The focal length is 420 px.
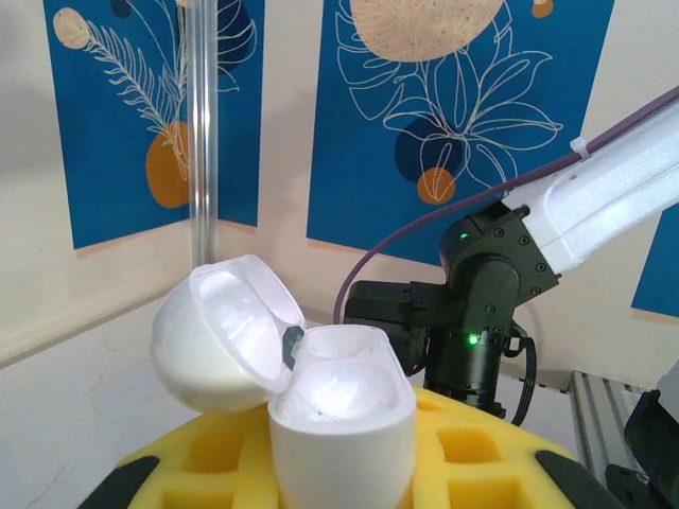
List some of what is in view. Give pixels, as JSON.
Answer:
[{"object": "white charging case", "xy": [340, 424]}]

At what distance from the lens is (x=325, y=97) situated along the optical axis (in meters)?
0.721

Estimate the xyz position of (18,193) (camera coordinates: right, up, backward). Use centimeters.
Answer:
(-42.4, 8.0, -54.5)

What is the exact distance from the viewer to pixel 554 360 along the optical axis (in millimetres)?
679

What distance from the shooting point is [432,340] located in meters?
0.327

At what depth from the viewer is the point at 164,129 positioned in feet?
2.473

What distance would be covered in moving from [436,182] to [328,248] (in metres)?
0.236

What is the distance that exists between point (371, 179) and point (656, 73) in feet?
1.368

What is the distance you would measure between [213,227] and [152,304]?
20.5 centimetres

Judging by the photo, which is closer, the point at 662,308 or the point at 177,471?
the point at 177,471

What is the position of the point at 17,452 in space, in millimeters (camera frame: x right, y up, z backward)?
(-331, -203, -424)

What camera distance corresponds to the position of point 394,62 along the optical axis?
2.171ft

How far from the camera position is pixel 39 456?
1.380 ft

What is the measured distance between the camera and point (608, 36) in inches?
21.60

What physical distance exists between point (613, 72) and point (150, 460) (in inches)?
27.19

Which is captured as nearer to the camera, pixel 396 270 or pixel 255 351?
pixel 255 351

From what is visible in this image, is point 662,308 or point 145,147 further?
point 145,147

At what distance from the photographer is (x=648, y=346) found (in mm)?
621
